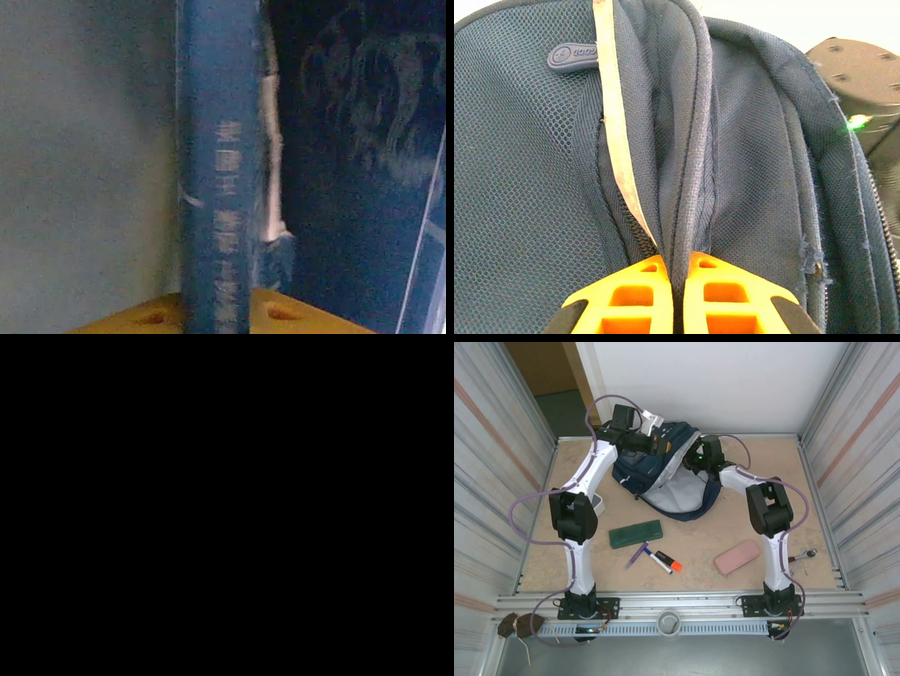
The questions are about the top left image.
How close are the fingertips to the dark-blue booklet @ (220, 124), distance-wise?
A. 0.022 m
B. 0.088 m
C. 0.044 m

C

